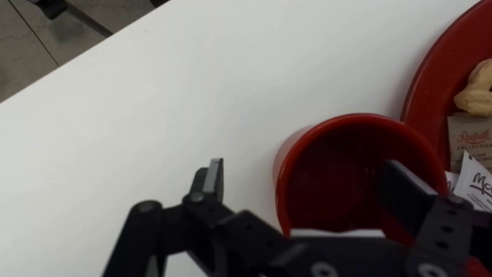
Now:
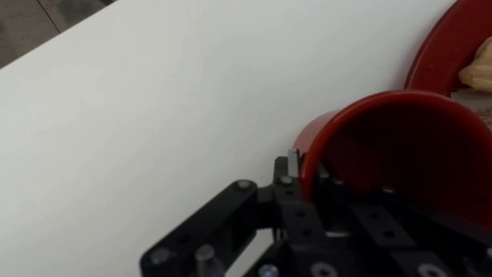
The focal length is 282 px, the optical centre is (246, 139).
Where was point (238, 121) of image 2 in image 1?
[236, 151]
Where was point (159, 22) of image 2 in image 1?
[153, 54]
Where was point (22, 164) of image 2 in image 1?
[13, 202]
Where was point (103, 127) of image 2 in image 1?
[98, 161]
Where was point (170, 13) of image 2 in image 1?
[164, 45]
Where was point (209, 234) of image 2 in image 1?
on the gripper
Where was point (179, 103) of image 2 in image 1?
[175, 134]
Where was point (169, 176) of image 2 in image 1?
hidden
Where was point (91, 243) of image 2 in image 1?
out of view
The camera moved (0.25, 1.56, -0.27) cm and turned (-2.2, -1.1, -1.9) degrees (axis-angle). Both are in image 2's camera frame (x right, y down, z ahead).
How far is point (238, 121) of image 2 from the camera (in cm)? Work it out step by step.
Match in image 1: (236, 151)
Lens distortion: small
Without the rotation = (236, 151) rotated by (2.2, 1.1, 1.9) degrees = (241, 140)
Shift in y = 140 − 121 = 19 px
Pixels from centre = 140 − 139 = 1 px
Depth = (focal length × move down − pixels from centre × move ahead) / shift = (282 × 1.56 − 1 × (-0.27)) / 19 = (439.92 − (-0.27)) / 19 = 440.19 / 19 = 23.2 cm
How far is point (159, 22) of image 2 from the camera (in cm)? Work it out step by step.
Match in image 1: (153, 54)
Lens distortion: small
Without the rotation = (153, 54) rotated by (2.2, 1.1, 1.9) degrees = (161, 40)
Shift in y = 40 − 22 = 18 px
Pixels from centre = 40 − 139 = -99 px
Depth = (focal length × move down − pixels from centre × move ahead) / shift = (282 × 1.56 − (-99) × (-0.27)) / 18 = (439.92 − 26.73) / 18 = 413.19 / 18 = 23.0 cm
